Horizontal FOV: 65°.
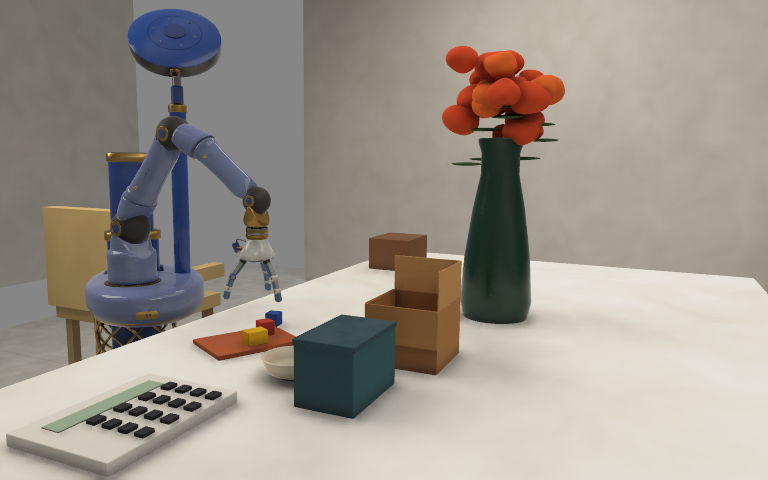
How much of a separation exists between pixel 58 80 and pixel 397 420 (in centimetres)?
616.0

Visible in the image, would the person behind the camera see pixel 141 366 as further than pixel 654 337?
No

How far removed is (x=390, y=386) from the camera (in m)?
1.22

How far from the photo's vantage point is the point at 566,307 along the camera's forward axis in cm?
190.0

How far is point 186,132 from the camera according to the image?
5.336 feet

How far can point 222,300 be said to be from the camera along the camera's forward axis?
16.959 ft

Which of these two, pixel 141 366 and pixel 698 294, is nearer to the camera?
pixel 141 366

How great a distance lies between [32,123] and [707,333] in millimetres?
6043

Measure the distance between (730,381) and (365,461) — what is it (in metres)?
0.84

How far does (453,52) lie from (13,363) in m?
3.30

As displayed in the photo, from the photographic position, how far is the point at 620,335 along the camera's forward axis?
1.60 meters

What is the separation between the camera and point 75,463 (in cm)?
88.8

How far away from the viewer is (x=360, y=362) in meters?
1.08

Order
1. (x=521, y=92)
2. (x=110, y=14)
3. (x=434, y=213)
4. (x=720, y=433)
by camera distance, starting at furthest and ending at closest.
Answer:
(x=110, y=14) > (x=434, y=213) > (x=521, y=92) > (x=720, y=433)

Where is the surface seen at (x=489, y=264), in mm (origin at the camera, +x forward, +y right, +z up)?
(1682, 296, -69)

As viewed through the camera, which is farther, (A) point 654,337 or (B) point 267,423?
(A) point 654,337

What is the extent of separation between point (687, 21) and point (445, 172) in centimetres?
217.4

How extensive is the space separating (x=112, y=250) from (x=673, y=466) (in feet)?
5.06

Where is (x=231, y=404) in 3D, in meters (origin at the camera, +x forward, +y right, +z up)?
(1.118, -0.284, -0.307)

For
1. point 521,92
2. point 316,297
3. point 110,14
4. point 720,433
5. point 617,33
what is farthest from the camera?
point 110,14

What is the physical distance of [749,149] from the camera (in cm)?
438.5

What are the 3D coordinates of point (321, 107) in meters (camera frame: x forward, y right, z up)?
(5.754, -0.600, 1.271)

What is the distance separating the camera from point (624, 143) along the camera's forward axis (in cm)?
471.8
